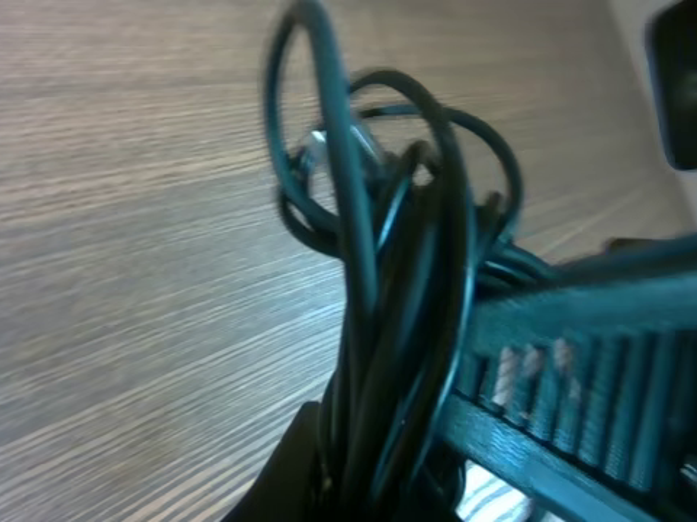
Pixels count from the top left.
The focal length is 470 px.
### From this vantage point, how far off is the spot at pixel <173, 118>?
237 mm

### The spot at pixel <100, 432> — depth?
189 mm

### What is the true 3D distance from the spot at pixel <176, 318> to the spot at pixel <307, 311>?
69 mm

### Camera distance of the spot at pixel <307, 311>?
256 mm

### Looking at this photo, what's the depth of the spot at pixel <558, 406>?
83 mm

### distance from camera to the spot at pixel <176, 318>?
216 mm

